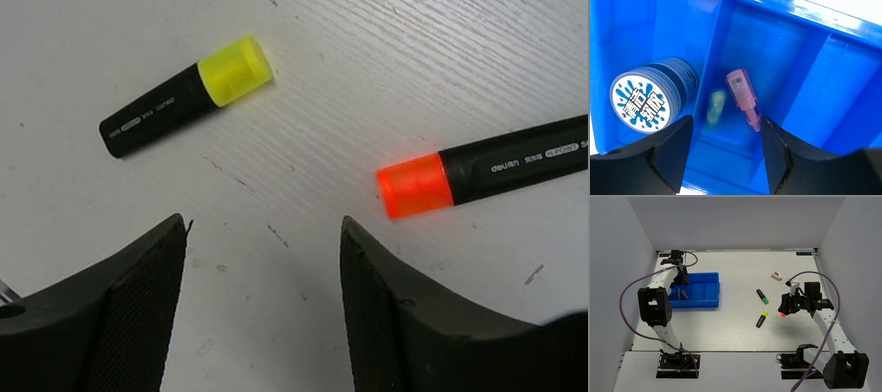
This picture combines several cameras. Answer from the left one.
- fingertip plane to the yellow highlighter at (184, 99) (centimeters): 10.8
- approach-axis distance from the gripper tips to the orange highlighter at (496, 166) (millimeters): 60
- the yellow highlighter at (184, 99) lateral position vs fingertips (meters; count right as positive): -0.046
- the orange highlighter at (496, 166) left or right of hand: right
